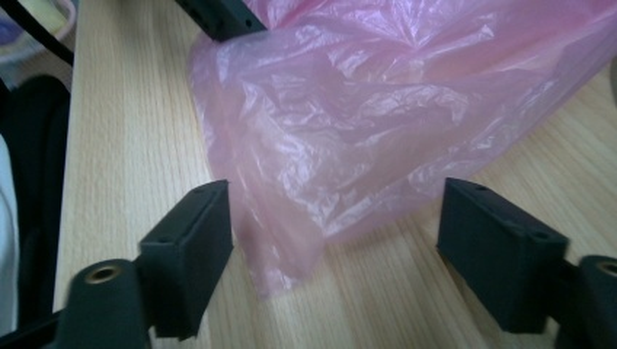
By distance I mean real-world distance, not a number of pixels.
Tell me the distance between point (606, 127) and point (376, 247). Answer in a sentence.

From point (606, 127) to point (376, 247) it is 113 millimetres.

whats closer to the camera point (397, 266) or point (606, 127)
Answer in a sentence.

Comparing point (397, 266) with point (606, 127), the nearer to the camera is point (397, 266).

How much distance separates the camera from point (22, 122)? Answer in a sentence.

The distance from the camera to point (22, 122) is 202 millimetres.

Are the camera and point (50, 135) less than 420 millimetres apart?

yes

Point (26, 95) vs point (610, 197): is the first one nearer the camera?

no

